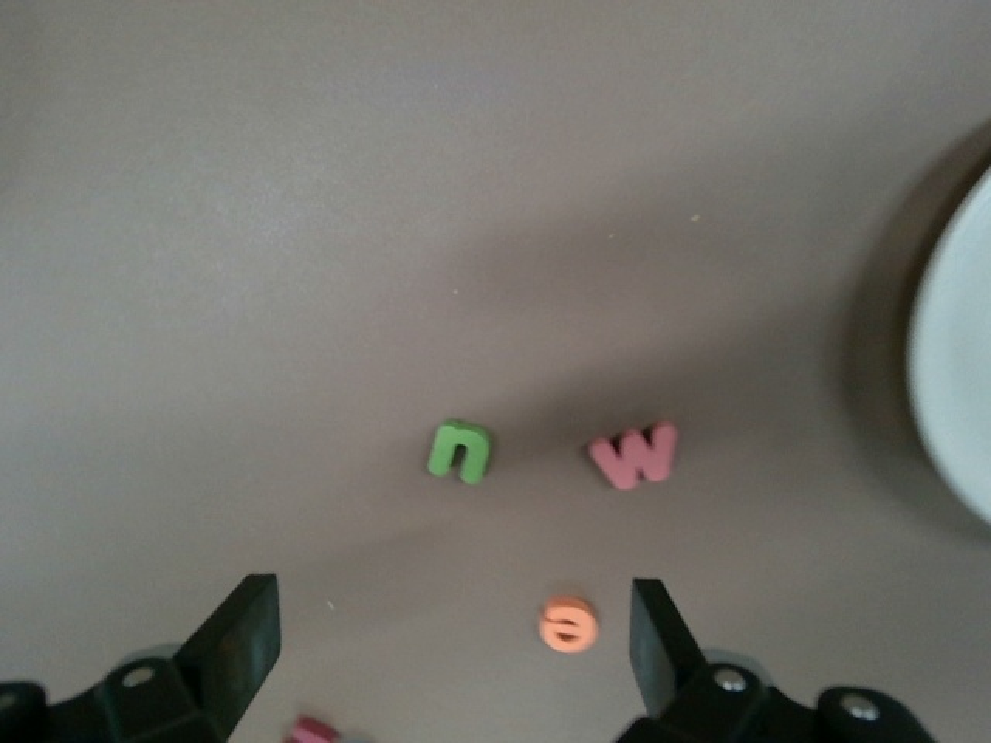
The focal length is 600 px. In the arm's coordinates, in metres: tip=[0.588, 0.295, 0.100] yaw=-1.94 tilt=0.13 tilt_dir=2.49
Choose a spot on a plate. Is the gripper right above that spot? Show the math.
Plate: pixel (951, 316)
Going straight down, the gripper lands at: (480, 457)
Gap right in the image ≈ 0.185 m
Gap up in the image ≈ 0.062 m
Image right, in the arm's axes = (cos(yaw), sin(yaw)) = (cos(-1.94), sin(-1.94)) = (-0.361, -0.933)
Image up, in the arm's axes = (-sin(yaw), cos(yaw)) = (0.933, -0.361)
Move = gap right · image right + gap up · image up = 0.185 · (-0.361, -0.933) + 0.062 · (0.933, -0.361) = (-0.009, -0.195) m
Goal = tip + move = (0.588, 0.295) + (-0.009, -0.195) = (0.579, 0.100) m
Length of the move = √((-0.009)² + (-0.195)²) = 0.195 m
Lined up (within 0.02 m)? 0.195 ≥ 0.02, so no
